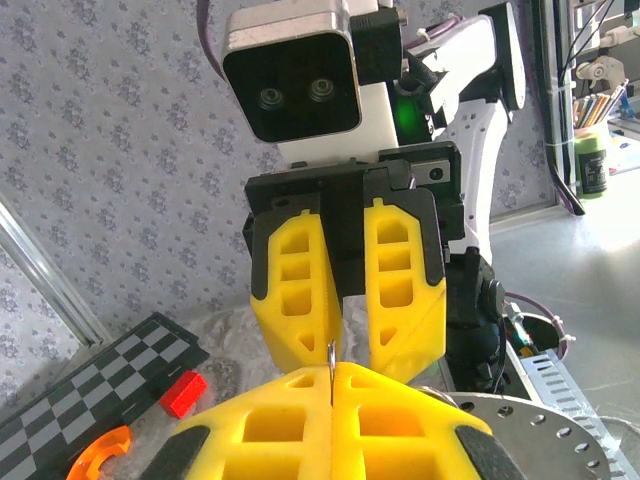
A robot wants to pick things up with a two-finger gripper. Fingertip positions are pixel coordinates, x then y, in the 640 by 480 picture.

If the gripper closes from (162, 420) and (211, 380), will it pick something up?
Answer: Yes

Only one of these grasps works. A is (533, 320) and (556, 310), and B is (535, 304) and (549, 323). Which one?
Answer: A

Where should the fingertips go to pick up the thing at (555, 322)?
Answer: [[529, 317], [548, 305]]

